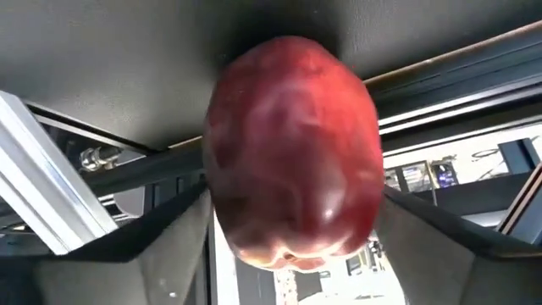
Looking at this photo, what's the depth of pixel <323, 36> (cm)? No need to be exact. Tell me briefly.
10 cm.
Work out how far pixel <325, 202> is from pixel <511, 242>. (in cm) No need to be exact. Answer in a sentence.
They're about 4 cm apart.
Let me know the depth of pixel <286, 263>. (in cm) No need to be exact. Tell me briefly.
About 9 cm from the camera.
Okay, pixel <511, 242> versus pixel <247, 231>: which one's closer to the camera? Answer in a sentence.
Pixel <511, 242> is nearer.
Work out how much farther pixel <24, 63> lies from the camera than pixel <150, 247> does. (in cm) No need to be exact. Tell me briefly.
Around 4 cm deeper.
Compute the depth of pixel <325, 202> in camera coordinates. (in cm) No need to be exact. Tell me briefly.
Maybe 8 cm.
